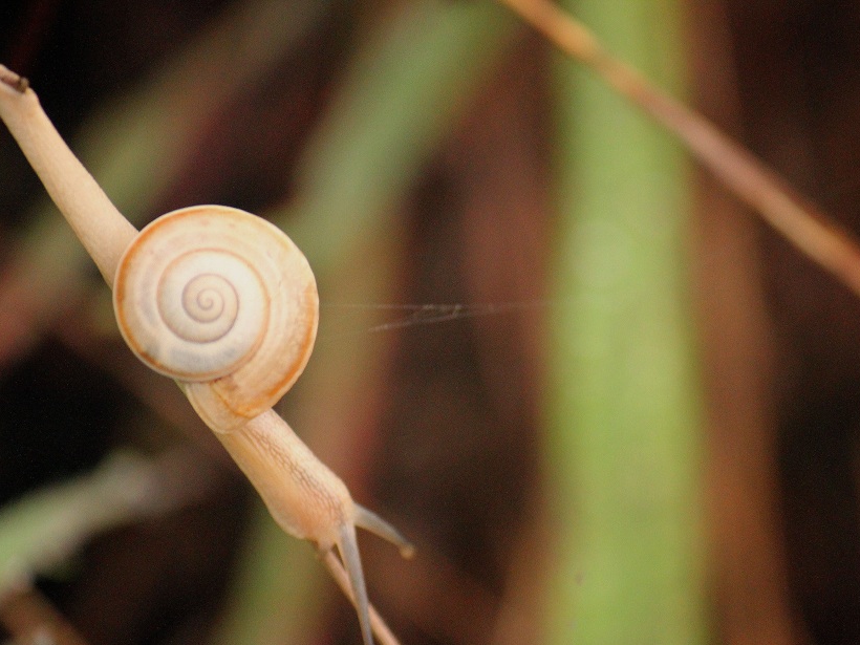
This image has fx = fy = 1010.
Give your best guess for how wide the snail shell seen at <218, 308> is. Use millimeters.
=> 15 mm
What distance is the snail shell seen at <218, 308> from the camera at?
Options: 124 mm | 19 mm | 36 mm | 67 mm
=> 67 mm
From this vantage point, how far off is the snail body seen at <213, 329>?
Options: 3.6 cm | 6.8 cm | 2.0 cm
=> 6.8 cm
